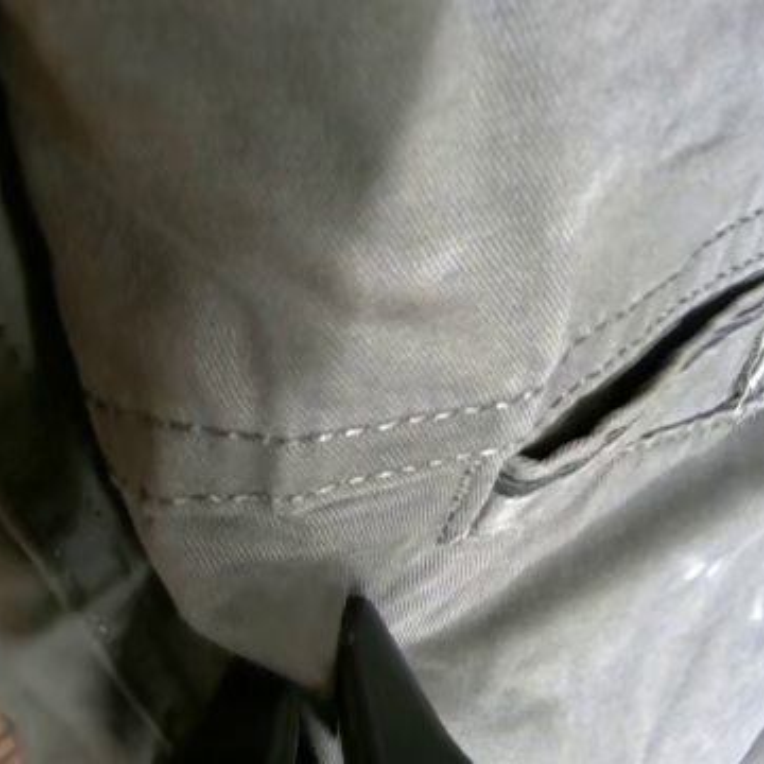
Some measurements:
Query: fingertips—the grey cloth located at (567, 340) distance?
(A) 6 inches
(B) 3 inches
Result: B
